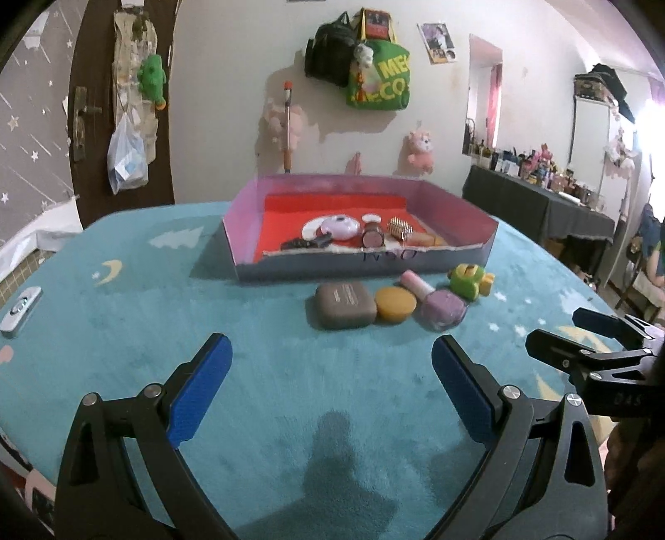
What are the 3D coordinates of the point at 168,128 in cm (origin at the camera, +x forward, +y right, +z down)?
(107.5, -90.1, -76.4)

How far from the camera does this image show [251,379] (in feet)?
0.515

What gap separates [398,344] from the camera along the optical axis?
0.192m

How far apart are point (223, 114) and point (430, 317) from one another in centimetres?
139.1

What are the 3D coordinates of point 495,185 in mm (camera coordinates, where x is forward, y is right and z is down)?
(1193, 939, -452)

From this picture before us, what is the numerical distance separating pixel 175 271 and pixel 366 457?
269 millimetres

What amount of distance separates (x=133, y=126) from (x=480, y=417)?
121.4 cm

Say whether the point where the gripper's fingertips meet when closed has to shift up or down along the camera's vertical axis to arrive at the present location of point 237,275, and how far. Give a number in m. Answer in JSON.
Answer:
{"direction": "up", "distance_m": 0.024}

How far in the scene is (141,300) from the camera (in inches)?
8.36

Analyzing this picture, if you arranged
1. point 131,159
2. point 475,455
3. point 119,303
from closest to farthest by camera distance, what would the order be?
1. point 475,455
2. point 119,303
3. point 131,159

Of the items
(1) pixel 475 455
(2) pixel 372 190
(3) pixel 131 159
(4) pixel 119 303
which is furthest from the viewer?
(3) pixel 131 159

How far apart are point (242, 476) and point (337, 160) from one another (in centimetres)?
140.4

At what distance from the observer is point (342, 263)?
250 millimetres

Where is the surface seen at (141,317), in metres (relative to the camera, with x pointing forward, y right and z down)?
(0.192, -0.179, 0.049)

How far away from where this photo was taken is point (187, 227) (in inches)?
14.66

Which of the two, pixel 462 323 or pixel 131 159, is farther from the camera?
pixel 131 159

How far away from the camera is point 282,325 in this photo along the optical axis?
8.12 inches

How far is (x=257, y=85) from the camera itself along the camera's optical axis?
3.449 ft

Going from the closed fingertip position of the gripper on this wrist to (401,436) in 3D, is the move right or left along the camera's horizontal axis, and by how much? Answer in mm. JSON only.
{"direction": "right", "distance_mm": 43}

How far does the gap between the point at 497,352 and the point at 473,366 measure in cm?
14.1

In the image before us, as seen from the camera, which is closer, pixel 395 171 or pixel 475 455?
pixel 475 455

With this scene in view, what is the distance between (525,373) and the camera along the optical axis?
154 mm

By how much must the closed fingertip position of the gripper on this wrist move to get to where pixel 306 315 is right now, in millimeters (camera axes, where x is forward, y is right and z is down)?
(88, -21, 8)

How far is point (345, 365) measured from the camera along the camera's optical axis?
17.4cm

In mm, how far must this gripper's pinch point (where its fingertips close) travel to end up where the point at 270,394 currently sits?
65

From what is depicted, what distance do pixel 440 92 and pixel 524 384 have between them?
157.6 cm

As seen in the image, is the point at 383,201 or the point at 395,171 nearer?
the point at 383,201
